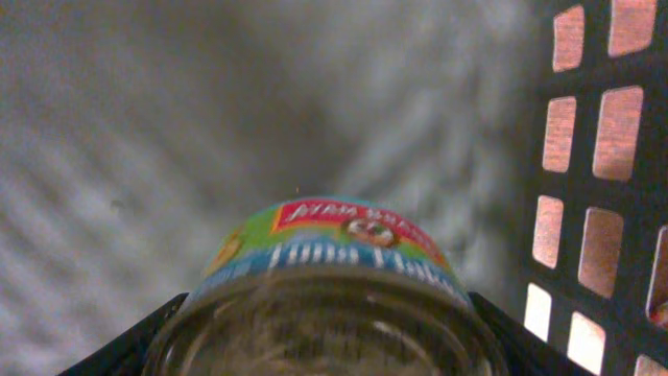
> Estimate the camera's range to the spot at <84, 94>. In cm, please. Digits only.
15.1
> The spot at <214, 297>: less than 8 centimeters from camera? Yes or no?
yes
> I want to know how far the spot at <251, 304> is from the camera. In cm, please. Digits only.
6.2
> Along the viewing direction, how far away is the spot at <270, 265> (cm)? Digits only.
6.5
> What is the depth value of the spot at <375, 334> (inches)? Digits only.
2.5
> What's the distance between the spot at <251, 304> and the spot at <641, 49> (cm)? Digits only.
11.5
